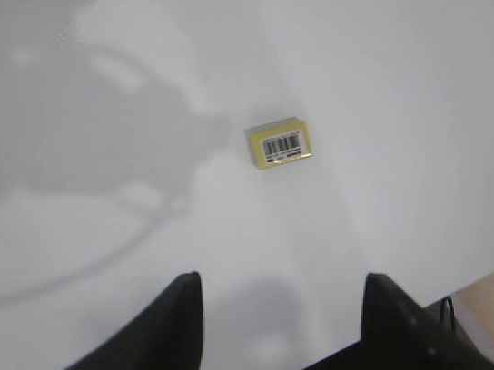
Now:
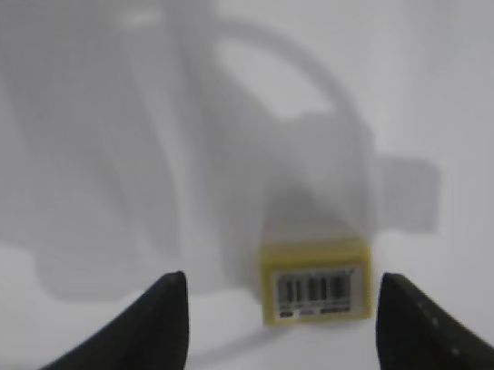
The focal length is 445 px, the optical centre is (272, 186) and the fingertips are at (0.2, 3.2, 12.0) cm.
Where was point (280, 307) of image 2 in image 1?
[266, 157]
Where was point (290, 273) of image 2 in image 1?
[268, 138]
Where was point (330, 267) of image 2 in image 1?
[287, 132]
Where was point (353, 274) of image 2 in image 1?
[299, 133]
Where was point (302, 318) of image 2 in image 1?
[279, 161]
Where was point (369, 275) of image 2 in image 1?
[306, 132]
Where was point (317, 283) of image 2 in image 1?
[282, 141]
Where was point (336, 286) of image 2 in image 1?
[292, 141]
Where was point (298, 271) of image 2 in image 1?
[272, 137]
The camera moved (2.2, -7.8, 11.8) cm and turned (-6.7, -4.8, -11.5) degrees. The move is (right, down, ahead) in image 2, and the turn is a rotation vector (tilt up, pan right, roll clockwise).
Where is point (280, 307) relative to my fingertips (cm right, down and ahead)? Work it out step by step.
In image 1: (266, 157)
Lens distortion: small
Without the rotation = (266, 157) rotated by (6.7, 4.8, 11.5) degrees = (315, 107)
Disparity in y = 107 − 307 = -200 px
Pixels from centre = 107 − 186 = -79 px
Depth = (focal length × move down − pixels from centre × move ahead) ÷ disparity = (445 × (-7.8) − (-79) × 11.8) ÷ (-200) = (-3471 − (-932.2)) ÷ (-200) = -2538.8 ÷ (-200) = 12.7 cm
Right of the camera = (x − centre x) × depth ÷ focal length = (280 − 272) × 12.7 ÷ 445 = 0.2 cm
Down from the camera = (y − centre y) × depth ÷ focal length = (307 − 186) × 12.7 ÷ 445 = 3.5 cm
From the fingertips = (right, down, depth) − fingertips = (0.2, 3.5, 12.7) − (0.2, 3.2, 12.0) = (0.0, 0.3, 0.7) cm
Would closing now pinch that exact spot? maybe
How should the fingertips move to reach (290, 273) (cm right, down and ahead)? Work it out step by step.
In image 1: (268, 138)
Lens distortion: small
Without the rotation = (268, 138) rotated by (6.7, 4.8, 11.5) degrees = (321, 88)
Disparity in y = 88 − 273 = -185 px
Pixels from centre = 88 − 186 = -98 px
Depth = (focal length × move down − pixels from centre × move ahead) ÷ disparity = (445 × (-7.8) − (-98) × 11.8) ÷ (-185) = (-3471 − (-1156.4)) ÷ (-185) = -2314.6 ÷ (-185) = 12.5 cm
Right of the camera = (x − centre x) × depth ÷ focal length = (290 − 272) × 12.5 ÷ 445 = 0.5 cm
Down from the camera = (y − centre y) × depth ÷ focal length = (273 − 186) × 12.5 ÷ 445 = 2.4 cm
From the fingertips = (right, down, depth) − fingertips = (0.5, 2.4, 12.5) − (0.2, 3.2, 12.0) = (0.3, -0.8, 0.5) cm
Would closing now pinch that exact spot? maybe
